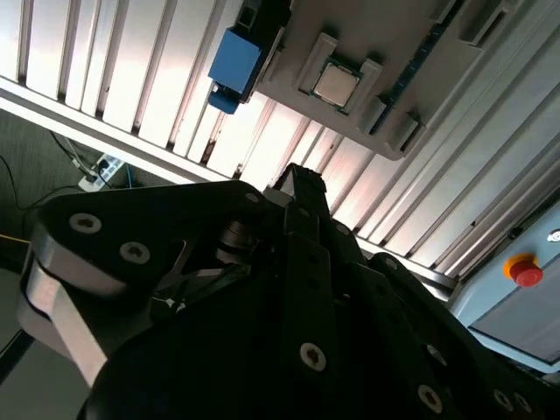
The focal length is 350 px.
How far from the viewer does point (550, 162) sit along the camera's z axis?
1.215ft

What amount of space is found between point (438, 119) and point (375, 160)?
0.244ft

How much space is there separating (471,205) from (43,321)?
42.8 cm

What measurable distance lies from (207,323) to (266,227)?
4.8cm

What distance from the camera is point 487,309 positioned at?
1.421 feet

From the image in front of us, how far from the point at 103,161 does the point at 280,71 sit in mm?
1184

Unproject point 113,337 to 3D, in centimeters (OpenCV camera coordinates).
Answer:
(-3.1, 2.5, 6.5)

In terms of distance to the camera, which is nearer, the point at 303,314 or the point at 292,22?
the point at 303,314

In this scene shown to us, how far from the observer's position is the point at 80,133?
1.242 feet

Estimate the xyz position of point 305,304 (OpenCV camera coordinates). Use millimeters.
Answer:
(6, 21, 77)

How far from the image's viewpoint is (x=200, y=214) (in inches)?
3.74

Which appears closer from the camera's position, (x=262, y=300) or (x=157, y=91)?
(x=262, y=300)

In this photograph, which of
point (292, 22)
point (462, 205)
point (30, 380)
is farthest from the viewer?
point (30, 380)

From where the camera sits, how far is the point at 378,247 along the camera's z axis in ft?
1.44

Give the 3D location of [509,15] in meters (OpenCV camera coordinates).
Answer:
(0.188, -0.157, 0.279)

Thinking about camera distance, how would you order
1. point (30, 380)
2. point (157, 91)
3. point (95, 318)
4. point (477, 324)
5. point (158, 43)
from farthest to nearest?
point (30, 380), point (477, 324), point (157, 91), point (158, 43), point (95, 318)

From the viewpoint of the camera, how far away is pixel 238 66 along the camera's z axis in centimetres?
18.5

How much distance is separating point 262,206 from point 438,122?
30.8 cm

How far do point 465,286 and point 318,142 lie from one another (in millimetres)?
256

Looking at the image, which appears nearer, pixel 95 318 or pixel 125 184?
pixel 95 318

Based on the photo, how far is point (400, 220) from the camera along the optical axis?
0.42 metres

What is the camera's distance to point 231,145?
38.0 cm

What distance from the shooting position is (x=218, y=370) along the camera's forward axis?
0.06m
